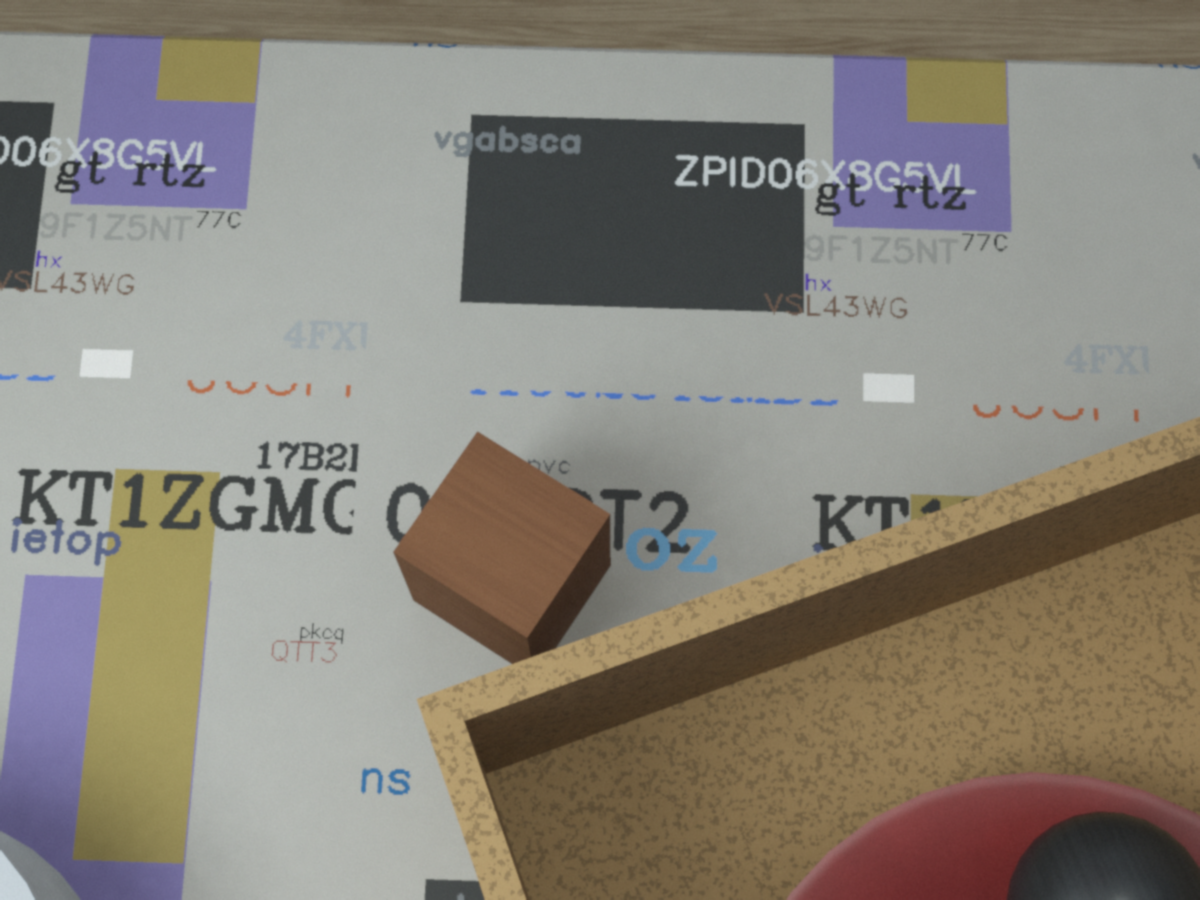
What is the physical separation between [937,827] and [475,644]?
116mm

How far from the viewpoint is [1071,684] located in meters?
0.482

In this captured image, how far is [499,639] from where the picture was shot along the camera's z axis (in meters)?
0.466

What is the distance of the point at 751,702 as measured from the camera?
48.1cm

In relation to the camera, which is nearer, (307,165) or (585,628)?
(585,628)

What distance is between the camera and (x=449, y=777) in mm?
405

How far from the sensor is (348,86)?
20.98 inches

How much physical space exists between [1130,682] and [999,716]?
3.2 centimetres

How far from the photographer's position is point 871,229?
1.706 ft

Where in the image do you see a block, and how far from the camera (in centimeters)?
(505, 552), 44.7 centimeters

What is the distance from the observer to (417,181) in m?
0.525

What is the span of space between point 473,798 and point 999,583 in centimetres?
14.9

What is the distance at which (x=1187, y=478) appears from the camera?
444 mm

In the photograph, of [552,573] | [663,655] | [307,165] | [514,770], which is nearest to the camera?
[663,655]

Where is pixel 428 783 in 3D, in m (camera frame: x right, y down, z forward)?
(-0.040, 0.078, 0.479)

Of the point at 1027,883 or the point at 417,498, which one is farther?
the point at 417,498

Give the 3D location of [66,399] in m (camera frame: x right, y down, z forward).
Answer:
(-0.132, -0.012, 0.508)

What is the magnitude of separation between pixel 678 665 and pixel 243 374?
144 millimetres
